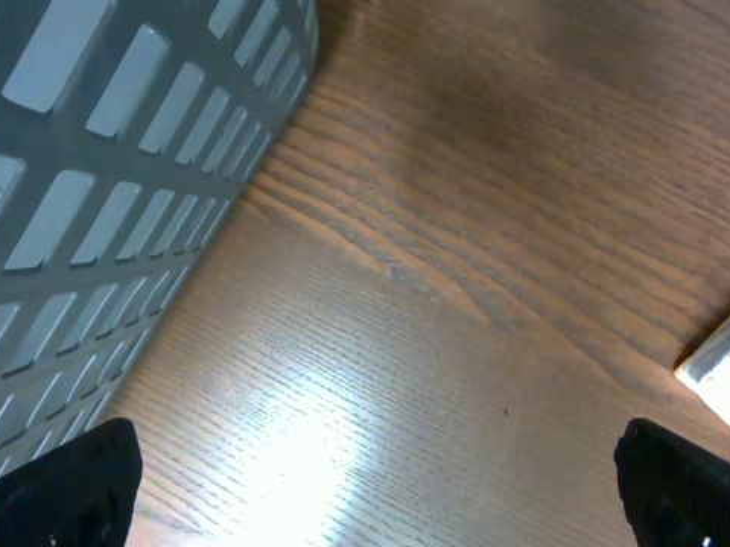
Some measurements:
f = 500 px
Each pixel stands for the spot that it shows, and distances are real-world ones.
Going straight from the spot at <498, 40> to the spot at <178, 224> covers 19.2 centimeters.
In camera coordinates, the spot at <498, 40> has a depth of 26.6 centimeters.
Judging by eye, the spot at <551, 131> is 26.4 centimeters from the camera.
The segment joining the spot at <320, 488> and the spot at <479, 277> has a length of 15.0 centimeters.
Measured from the camera, the spot at <460, 404> is 27.2 centimeters away.
In this image, the depth of the spot at <729, 63> is roughly 25.3 centimeters.
The distance between the lens and the spot at <479, 277> is 26.9 centimeters.
The estimated depth of the spot at <178, 224> from the camera is 21.7 centimeters.
